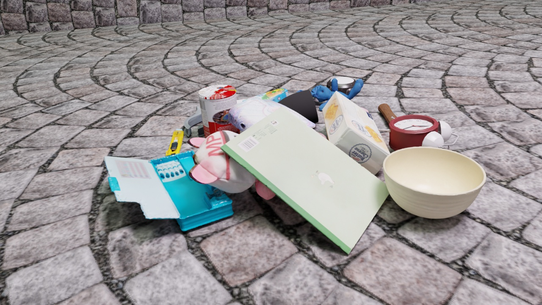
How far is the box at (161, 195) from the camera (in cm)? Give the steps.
Opposite edges: (117, 201), (226, 194)
True size: about 19.4 cm
Apparent size = sqrt((226 - 117)^2 + (201 - 194)^2) = 109 px
Focal length: about 390 px
Depth = focal length * true size / apparent size = 390 * 19.4 / 109 = 69.4 cm
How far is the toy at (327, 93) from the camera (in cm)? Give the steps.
Opposite edges: (313, 97), (361, 78)
True size: about 14.0 cm
Apparent size = sqrt((361 - 313)^2 + (97 - 78)^2) = 52 px
Depth = focal length * true size / apparent size = 390 * 14.0 / 52 = 105.0 cm
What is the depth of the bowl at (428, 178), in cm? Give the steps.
Opposite edges: (384, 179), (485, 179)
True size: about 16.4 cm
Apparent size = 485 - 384 = 101 px
Depth = focal length * true size / apparent size = 390 * 16.4 / 101 = 63.3 cm
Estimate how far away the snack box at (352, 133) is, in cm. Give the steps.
Opposite edges: (325, 105), (389, 154)
True size: about 16.6 cm
Apparent size = sqrt((389 - 325)^2 + (154 - 105)^2) = 81 px
Depth = focal length * true size / apparent size = 390 * 16.6 / 81 = 79.9 cm
